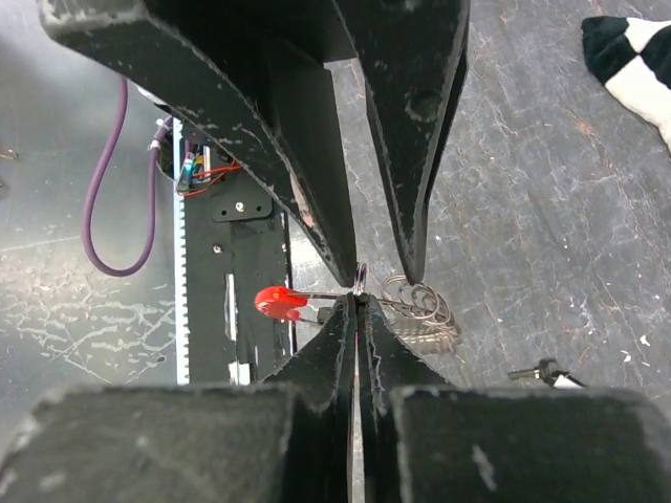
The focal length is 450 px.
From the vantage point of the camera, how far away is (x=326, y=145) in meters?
0.148

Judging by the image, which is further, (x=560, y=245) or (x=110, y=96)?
(x=110, y=96)

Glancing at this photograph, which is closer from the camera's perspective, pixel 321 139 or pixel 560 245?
pixel 321 139

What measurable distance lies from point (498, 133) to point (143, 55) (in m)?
0.467

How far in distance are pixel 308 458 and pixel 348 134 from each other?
1.620 ft

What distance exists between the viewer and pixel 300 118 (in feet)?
0.422

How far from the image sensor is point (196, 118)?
4.26 inches

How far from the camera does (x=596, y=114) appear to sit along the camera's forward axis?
47.5cm

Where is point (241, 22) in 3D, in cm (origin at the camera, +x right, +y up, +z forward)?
(-2.1, 5.2, 10.3)

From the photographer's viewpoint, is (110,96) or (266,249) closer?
(266,249)

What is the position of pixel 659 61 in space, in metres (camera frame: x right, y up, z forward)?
(0.317, 0.186, 0.421)

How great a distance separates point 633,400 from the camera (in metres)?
0.032

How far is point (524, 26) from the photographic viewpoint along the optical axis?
0.506 meters

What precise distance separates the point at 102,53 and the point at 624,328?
1.621 ft

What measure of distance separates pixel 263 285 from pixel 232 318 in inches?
1.89

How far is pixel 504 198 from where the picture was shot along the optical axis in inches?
18.69

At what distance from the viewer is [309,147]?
0.437ft

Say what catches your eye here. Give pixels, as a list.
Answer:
- keyring [415,299]
